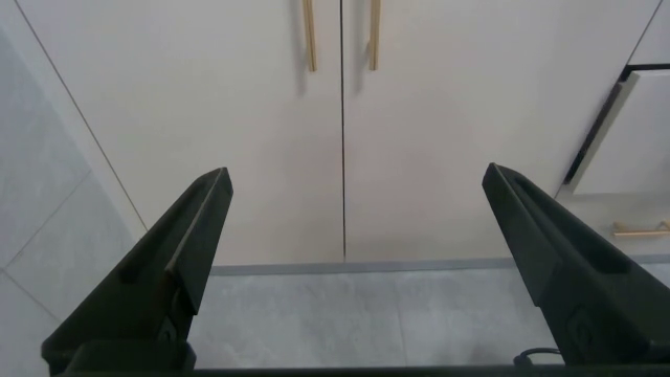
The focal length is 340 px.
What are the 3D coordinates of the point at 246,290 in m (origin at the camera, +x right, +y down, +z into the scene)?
(-0.211, 0.241, 0.834)

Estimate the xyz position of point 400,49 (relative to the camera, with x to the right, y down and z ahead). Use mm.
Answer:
(89, -186, 442)

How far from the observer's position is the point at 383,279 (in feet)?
2.79

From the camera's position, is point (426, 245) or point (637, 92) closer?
point (637, 92)

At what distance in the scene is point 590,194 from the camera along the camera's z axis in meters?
0.62

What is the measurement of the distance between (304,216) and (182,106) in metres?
0.28

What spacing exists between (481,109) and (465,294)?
1.601 ft

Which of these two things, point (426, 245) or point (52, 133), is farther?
point (426, 245)

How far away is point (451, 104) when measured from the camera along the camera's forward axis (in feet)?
1.62

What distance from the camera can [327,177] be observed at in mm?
583

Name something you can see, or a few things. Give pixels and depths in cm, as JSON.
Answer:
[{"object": "double cabinet doors", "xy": [343, 126], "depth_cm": 51.8}]

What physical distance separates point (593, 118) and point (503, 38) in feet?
0.72

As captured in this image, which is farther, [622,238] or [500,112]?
[622,238]

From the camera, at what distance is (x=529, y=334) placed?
0.73m

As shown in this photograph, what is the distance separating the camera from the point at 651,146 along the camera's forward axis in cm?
55.1

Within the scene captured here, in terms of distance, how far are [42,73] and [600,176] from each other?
89.0cm

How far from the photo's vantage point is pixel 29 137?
0.48 metres

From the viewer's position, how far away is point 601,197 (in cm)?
62.6
